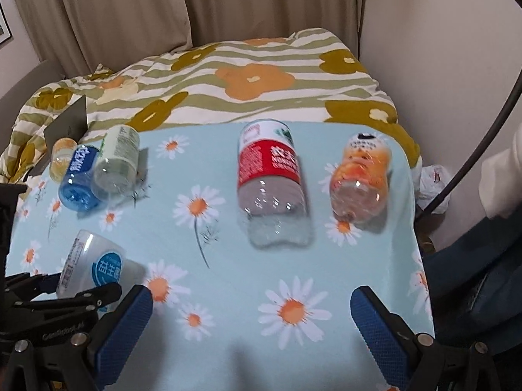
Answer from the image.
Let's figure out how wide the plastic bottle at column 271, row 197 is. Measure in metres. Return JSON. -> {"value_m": 0.058}
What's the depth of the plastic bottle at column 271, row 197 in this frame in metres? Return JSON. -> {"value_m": 0.209}
